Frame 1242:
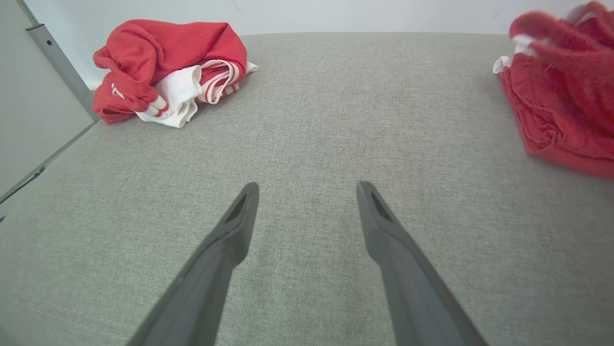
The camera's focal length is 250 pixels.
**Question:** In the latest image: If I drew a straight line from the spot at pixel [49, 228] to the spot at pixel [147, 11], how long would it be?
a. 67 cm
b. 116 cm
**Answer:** a.

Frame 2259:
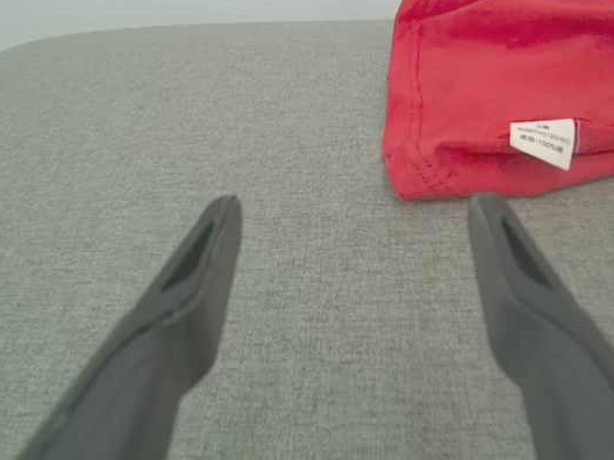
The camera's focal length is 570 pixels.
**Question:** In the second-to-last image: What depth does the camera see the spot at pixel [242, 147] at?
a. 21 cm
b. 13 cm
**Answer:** a.

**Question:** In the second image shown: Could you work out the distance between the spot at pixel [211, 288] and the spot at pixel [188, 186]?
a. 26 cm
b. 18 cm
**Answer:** b.

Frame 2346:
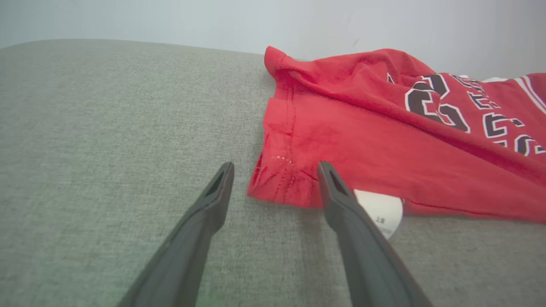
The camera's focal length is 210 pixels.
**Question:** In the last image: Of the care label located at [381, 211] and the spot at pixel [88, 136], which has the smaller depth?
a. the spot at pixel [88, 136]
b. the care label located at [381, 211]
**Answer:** b.

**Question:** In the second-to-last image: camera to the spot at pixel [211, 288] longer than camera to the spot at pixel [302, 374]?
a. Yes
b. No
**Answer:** b.

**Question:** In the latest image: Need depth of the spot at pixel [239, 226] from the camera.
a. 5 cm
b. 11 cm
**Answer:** b.

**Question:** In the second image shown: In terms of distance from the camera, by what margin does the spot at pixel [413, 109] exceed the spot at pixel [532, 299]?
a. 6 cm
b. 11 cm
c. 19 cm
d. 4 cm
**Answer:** c.

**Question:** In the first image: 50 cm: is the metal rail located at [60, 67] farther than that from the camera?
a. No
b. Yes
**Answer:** b.

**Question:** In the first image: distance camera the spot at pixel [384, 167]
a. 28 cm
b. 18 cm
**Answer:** b.

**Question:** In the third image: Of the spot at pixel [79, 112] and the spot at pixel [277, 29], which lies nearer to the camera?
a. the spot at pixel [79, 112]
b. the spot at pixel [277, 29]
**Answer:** a.

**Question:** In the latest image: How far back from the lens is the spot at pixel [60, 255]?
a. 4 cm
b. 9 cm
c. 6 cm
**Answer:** b.

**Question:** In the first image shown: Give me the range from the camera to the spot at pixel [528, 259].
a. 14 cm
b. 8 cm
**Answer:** a.

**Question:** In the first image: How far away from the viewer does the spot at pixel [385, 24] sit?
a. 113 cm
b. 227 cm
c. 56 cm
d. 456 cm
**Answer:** c.

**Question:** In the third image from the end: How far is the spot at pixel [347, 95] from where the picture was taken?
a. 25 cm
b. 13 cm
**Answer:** a.

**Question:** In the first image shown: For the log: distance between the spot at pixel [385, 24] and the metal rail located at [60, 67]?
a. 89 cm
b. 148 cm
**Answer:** a.

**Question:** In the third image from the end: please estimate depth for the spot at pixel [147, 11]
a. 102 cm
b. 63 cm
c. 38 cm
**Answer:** b.

